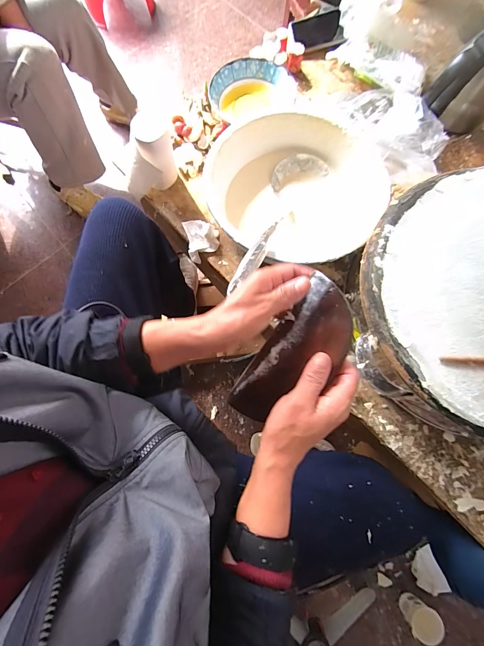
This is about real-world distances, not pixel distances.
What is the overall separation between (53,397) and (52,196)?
44.16 inches

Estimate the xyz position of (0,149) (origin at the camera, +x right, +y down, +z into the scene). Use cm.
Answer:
(-93.5, -67.2, 113.3)

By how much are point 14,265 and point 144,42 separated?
1077mm

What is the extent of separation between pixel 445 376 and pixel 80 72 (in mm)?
1241

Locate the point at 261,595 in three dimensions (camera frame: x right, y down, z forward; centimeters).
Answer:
(1.4, 21.9, 26.5)

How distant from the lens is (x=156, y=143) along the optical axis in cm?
49.2

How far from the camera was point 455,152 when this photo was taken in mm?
636

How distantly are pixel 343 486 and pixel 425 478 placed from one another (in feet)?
0.400

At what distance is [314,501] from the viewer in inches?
18.63

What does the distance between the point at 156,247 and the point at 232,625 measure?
1.687 feet

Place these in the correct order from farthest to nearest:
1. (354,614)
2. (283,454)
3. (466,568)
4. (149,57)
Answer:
(149,57), (354,614), (466,568), (283,454)

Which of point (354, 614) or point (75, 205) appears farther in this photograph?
point (75, 205)

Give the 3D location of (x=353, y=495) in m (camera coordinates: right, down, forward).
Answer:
(0.162, 0.253, 0.490)

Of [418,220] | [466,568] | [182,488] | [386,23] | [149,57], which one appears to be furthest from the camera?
[149,57]

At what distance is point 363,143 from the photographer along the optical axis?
551 mm

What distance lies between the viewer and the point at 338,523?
46.2 centimetres

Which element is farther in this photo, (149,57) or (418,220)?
(149,57)

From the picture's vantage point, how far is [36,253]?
41.16 inches

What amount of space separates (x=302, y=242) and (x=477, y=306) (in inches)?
12.08

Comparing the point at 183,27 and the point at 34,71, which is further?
the point at 183,27

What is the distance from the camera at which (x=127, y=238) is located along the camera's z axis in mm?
478

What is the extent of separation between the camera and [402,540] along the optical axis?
1.544 feet

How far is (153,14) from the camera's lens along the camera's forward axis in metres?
1.387
